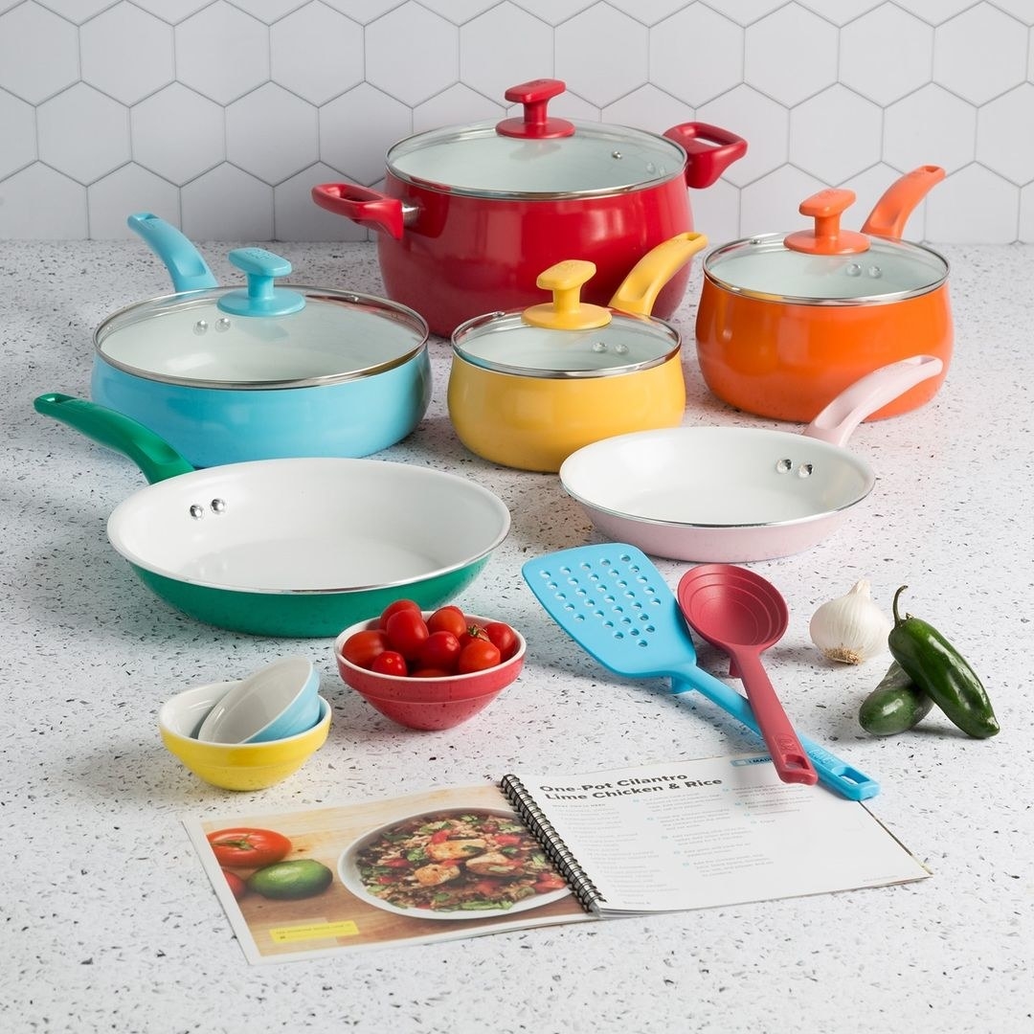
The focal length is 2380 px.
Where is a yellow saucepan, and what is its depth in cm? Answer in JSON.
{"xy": [570, 365], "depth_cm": 166.3}
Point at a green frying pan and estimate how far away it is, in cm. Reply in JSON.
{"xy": [291, 529], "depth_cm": 153.7}
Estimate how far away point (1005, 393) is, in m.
1.816
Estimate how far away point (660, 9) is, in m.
2.103
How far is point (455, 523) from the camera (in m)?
1.517
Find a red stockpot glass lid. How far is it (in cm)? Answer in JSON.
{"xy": [537, 154], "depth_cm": 191.7}
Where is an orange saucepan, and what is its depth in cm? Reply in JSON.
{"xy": [824, 308], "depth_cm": 168.5}
